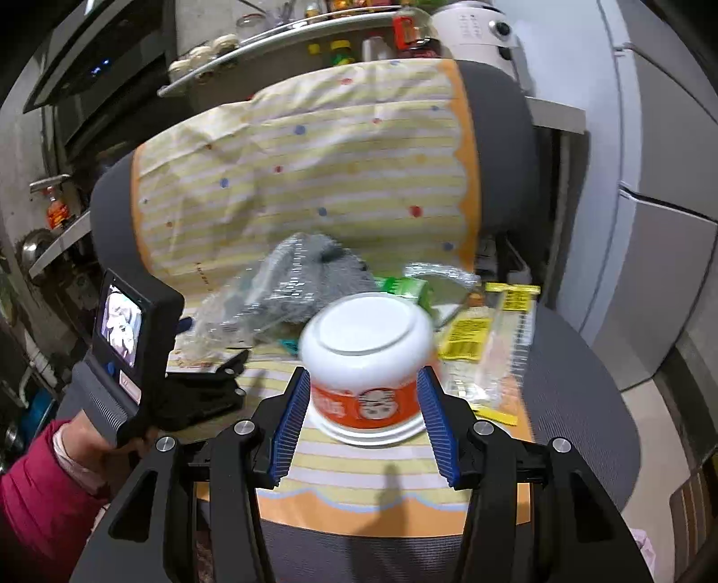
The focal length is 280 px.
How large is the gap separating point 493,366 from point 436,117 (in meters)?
0.307

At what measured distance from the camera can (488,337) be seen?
27.2cm

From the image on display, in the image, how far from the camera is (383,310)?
230mm

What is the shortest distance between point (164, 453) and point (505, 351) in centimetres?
28.4

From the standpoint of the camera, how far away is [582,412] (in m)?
0.181

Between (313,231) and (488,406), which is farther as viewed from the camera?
(313,231)

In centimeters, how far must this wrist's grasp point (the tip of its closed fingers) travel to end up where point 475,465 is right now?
7.4

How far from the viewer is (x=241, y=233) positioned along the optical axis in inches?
14.86

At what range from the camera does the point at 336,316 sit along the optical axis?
22.7cm

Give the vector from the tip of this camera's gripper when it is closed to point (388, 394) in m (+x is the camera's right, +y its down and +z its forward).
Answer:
(0.018, 0.027, 0.062)

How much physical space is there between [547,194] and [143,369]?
2.208ft

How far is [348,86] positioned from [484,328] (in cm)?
35.7

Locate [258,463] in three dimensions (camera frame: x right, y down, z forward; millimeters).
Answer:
(-29, 43, 64)

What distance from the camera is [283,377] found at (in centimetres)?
28.5

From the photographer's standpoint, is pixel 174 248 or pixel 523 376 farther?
pixel 174 248

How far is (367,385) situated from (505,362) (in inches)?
5.98

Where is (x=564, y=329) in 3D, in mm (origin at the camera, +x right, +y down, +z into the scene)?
(246, 28, 269)

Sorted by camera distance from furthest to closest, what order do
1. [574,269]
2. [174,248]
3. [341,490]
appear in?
1. [574,269]
2. [174,248]
3. [341,490]

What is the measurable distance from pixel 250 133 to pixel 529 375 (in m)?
0.453

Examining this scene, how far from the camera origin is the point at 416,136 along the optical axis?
0.299 m

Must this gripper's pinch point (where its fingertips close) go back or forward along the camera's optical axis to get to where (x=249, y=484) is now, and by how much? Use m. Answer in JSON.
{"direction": "back", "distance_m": 0.073}

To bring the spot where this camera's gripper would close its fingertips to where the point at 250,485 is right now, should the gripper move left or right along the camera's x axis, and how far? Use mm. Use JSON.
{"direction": "left", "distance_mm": 30}

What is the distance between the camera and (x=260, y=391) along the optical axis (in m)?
0.267

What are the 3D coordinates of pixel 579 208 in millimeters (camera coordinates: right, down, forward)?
(463, -207, 427)

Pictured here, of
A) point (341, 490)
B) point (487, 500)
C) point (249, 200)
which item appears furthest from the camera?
point (249, 200)

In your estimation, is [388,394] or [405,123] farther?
[405,123]

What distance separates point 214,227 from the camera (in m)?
0.375
